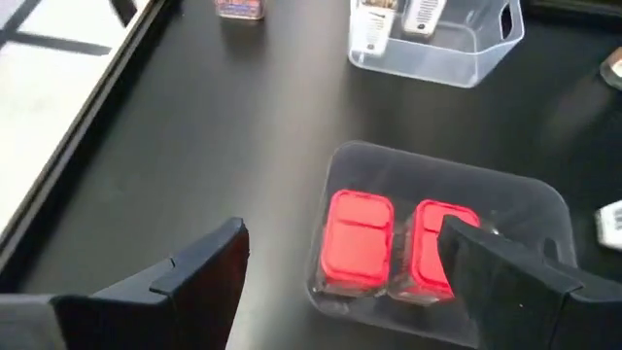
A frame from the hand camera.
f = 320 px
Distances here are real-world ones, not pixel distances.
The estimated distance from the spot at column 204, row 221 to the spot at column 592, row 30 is 623 mm.
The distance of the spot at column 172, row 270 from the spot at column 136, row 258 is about 275 mm.
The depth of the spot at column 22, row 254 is 285 mm.
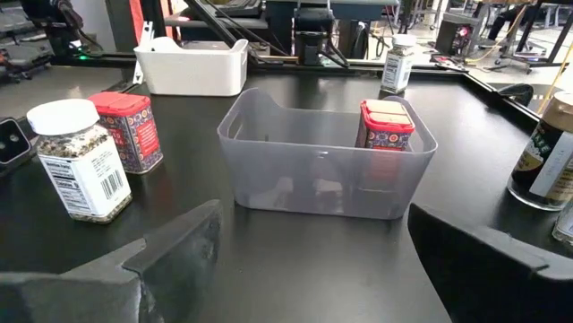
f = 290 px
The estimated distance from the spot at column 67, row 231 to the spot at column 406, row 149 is 344 mm.
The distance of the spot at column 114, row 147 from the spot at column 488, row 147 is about 497 mm.
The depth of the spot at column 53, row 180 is 260 mm.
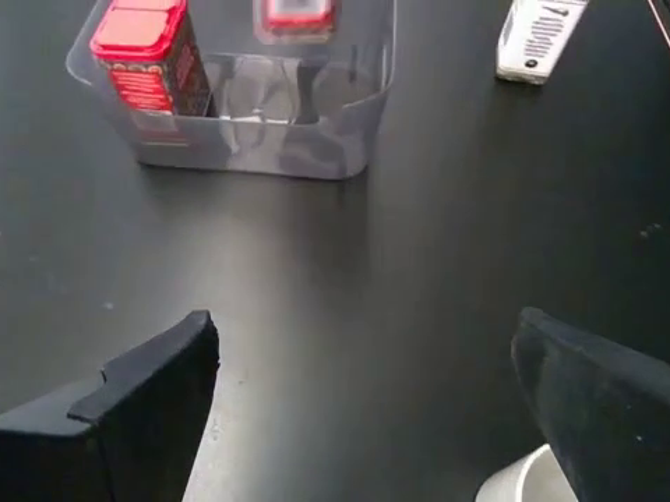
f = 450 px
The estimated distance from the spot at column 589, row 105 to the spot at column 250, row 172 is 285 mm.
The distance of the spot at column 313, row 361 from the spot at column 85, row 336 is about 141 mm.
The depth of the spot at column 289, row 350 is 273 mm.
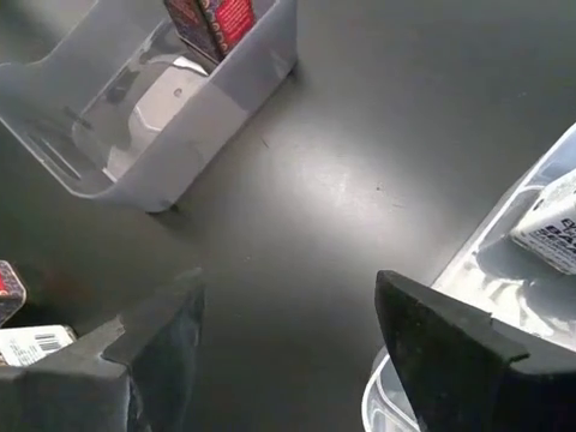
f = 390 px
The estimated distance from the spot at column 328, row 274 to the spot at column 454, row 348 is 215 mm.
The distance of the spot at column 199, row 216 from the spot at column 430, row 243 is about 174 mm.
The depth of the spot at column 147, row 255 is 309 mm.
